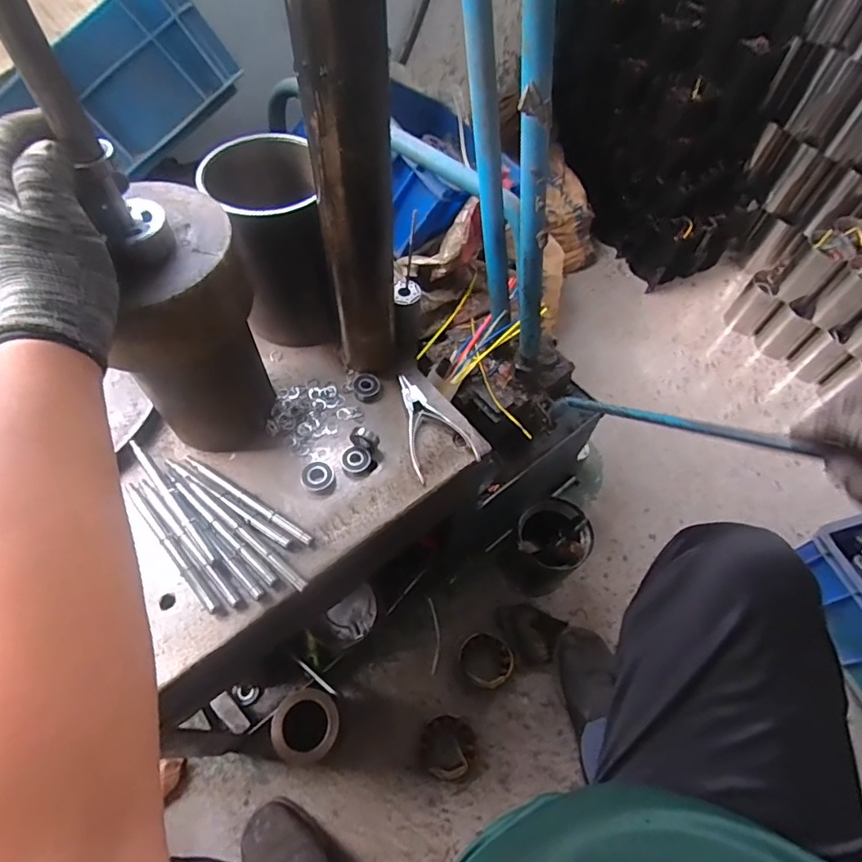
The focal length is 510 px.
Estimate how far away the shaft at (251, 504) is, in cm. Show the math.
Edge pixels: (186, 460), (313, 543)
True span across the view: about 15.0 cm
Apparent span = sqrt((313 - 186)^2 + (543 - 460)^2) = 152 px
Depth = focal length * true span / apparent span = 510 * 15.0 / 152 = 50.3 cm
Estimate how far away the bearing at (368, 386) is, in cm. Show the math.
Edge pixels: (366, 373), (366, 403)
True span across the view: about 3.5 cm
Apparent span = 403 - 373 = 30 px
Depth = focal length * true span / apparent span = 510 * 3.5 / 30 = 59.5 cm
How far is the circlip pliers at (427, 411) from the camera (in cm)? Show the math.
Edge pixels: (398, 375), (479, 461)
True span across the view: about 13.0 cm
Apparent span = sqrt((479 - 398)^2 + (461 - 375)^2) = 118 px
Depth = focal length * true span / apparent span = 510 * 13.0 / 118 = 56.2 cm
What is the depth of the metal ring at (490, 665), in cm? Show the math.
Edge pixels: (486, 633), (486, 690)
True span across the view: about 9.2 cm
Apparent span = 690 - 633 = 57 px
Depth = focal length * true span / apparent span = 510 * 9.2 / 57 = 82.3 cm
